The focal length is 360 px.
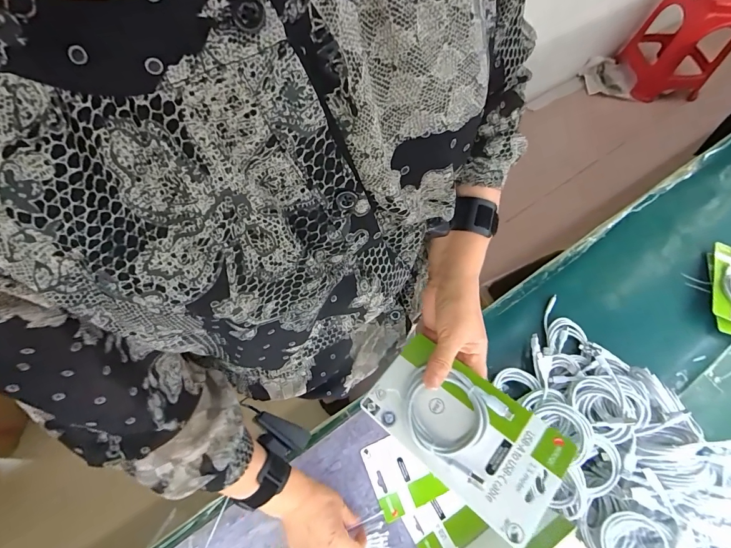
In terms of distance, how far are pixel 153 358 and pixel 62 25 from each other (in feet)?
0.809

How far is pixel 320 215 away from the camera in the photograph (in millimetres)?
203

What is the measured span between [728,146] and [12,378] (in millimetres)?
1327

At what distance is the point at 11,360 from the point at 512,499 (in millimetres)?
375

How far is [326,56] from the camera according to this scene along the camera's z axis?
159 mm

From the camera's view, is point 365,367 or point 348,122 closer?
point 348,122

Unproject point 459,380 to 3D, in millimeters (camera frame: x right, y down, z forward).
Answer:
(93, 105, 356)

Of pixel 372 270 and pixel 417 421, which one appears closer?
pixel 372 270

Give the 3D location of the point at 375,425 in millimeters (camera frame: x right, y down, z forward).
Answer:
(16, 236, 566)

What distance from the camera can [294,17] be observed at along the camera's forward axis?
15.0 cm

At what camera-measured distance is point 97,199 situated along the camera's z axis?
156 millimetres

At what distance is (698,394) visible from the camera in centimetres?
60.2

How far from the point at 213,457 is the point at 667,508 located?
548 millimetres

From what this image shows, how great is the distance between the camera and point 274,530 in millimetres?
497

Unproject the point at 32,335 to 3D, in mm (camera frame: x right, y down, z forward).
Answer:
(-196, 36, 221)

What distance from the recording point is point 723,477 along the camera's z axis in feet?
1.549

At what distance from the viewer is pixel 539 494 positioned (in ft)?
1.007

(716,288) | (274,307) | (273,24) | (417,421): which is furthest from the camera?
(716,288)

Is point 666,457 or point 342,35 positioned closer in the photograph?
point 342,35

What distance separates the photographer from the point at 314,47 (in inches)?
6.21

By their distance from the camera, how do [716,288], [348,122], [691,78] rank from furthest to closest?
[691,78]
[716,288]
[348,122]

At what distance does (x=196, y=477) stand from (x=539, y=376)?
1.591ft

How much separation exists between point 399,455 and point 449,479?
0.754ft
